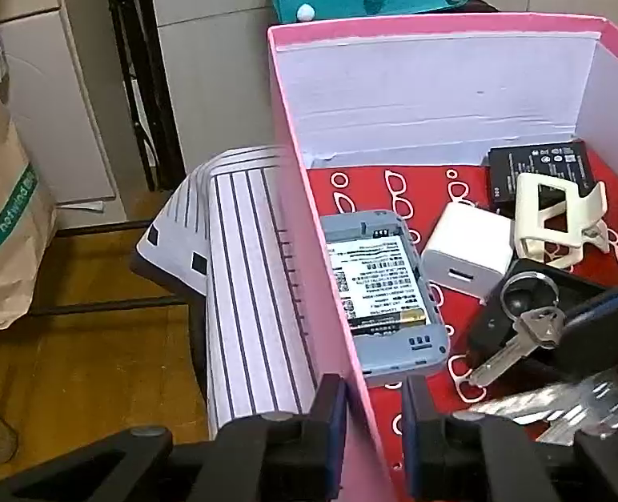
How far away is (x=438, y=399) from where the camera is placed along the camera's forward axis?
252mm

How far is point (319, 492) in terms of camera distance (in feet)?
0.34

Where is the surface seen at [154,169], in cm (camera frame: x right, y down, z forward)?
(-36.7, -19.2, 137.9)

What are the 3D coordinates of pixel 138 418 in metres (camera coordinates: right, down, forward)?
(-0.306, 0.294, 1.006)

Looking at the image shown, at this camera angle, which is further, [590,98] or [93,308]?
[93,308]

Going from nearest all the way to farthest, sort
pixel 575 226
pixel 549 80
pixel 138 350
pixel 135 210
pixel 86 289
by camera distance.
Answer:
pixel 575 226
pixel 549 80
pixel 138 350
pixel 86 289
pixel 135 210

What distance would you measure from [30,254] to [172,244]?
64.4 cm

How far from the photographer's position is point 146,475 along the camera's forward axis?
80 mm

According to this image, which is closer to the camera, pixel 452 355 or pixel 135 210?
pixel 452 355

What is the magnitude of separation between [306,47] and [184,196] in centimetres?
17.9

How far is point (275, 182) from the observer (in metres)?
0.38

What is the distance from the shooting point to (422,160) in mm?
367

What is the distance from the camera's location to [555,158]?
0.34m

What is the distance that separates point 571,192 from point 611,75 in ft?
0.28

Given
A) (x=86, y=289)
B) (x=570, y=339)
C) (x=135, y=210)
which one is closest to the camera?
(x=570, y=339)

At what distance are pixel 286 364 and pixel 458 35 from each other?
0.667ft

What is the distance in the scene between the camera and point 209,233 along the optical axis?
14.17 inches

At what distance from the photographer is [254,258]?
0.34m

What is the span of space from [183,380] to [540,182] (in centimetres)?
87.0

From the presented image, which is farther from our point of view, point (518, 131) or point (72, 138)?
point (72, 138)

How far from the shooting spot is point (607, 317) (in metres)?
0.16

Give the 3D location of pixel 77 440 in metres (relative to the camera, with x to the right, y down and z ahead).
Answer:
(-0.421, 0.336, 0.979)

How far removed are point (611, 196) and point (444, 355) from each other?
15.4cm
